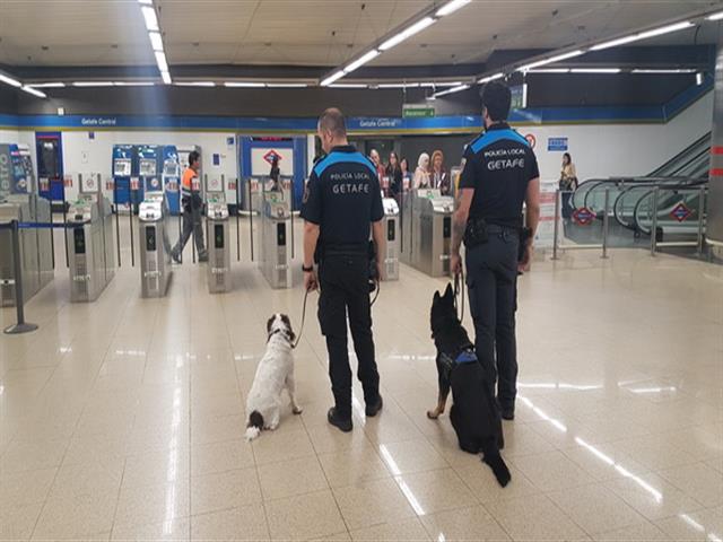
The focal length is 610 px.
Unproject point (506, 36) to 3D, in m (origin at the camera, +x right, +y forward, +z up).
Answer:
(3.23, 13.49, 5.21)

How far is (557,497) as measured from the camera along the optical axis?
2.60m

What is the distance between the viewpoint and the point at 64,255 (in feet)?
30.8

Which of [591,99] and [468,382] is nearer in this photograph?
[468,382]

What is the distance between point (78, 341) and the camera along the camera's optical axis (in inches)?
195

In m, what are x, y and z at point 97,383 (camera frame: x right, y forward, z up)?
(-1.74, 4.00, -0.74)

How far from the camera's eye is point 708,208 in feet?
29.5

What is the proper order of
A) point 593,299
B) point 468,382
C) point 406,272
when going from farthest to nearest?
point 406,272, point 593,299, point 468,382

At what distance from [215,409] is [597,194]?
12385mm

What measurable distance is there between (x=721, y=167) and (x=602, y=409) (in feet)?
22.6

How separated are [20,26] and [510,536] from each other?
1334 centimetres

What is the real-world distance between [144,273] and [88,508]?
4437 millimetres

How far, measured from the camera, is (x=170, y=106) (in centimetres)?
1661

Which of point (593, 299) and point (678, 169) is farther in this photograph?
point (678, 169)

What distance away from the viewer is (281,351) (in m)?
3.37

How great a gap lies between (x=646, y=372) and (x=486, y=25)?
9.87 meters

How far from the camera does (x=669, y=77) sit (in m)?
15.9

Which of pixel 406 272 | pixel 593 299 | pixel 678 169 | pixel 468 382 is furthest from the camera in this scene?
pixel 678 169

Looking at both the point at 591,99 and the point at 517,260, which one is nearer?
the point at 517,260

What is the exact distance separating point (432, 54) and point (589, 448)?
13.9 metres

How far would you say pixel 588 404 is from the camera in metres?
3.62

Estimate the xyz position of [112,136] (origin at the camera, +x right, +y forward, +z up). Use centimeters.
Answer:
(-682, 1661, 370)

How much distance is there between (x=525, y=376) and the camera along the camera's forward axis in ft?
13.5
